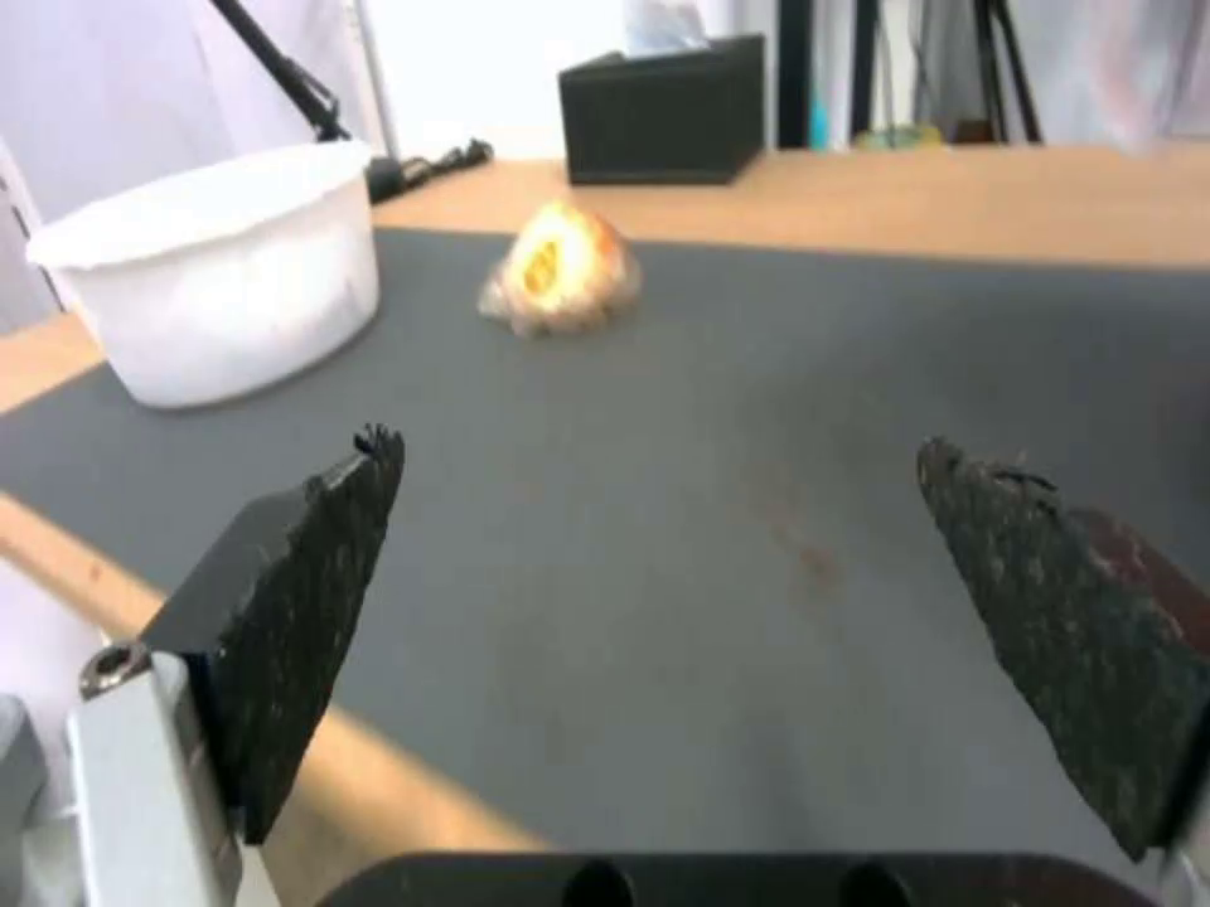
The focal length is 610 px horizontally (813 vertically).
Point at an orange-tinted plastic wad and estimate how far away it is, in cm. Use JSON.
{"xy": [561, 270], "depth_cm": 41.1}
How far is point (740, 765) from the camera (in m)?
0.193
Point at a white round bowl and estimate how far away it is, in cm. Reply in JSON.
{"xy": [221, 270], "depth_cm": 38.4}
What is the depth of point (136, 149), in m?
0.979
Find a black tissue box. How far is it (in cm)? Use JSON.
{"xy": [663, 93], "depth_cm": 63.4}
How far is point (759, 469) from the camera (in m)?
0.294
